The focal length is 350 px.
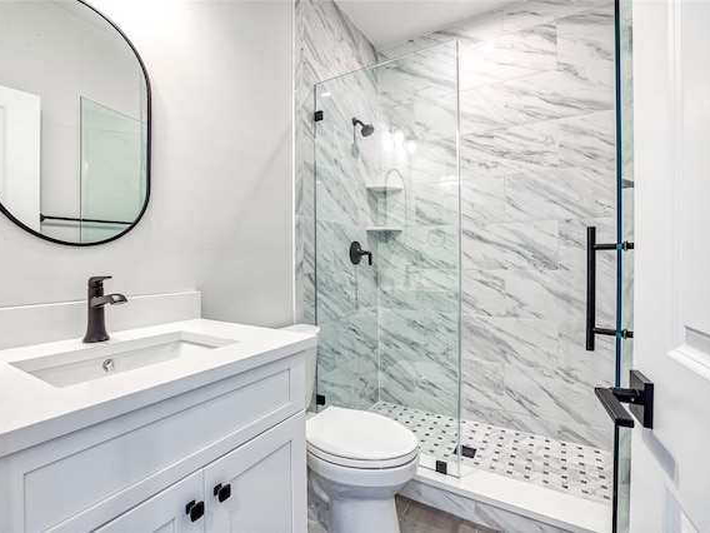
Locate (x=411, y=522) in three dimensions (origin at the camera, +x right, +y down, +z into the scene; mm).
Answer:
(259, 1163, 1603)

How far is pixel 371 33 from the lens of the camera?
2485 millimetres

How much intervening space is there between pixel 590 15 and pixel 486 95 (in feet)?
2.13

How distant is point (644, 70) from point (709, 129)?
0.87 feet

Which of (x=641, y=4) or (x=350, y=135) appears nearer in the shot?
(x=641, y=4)

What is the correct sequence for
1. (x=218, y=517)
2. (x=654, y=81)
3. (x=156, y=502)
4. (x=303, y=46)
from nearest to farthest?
(x=654, y=81) < (x=156, y=502) < (x=218, y=517) < (x=303, y=46)

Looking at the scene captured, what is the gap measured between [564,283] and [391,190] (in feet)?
3.90

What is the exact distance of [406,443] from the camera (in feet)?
4.57

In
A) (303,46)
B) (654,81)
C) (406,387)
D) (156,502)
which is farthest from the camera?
(406,387)

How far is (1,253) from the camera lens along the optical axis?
2.90 ft

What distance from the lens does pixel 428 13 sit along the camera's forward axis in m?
2.26

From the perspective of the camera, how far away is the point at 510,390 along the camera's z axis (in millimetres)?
2273

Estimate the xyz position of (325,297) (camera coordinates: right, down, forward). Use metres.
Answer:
(-0.17, 0.18, 2.06)

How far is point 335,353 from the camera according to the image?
2.07 meters

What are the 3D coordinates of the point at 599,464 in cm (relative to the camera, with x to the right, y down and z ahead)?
(131, 106, 189)

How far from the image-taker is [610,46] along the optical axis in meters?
1.97

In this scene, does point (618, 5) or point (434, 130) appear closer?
point (618, 5)

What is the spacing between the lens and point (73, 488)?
54 centimetres

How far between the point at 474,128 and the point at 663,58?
1999mm

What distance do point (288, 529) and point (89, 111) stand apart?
1.36m

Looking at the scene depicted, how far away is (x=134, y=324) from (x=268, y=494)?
0.67m

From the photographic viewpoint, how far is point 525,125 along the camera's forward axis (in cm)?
222

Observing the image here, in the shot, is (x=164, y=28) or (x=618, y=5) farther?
(x=164, y=28)
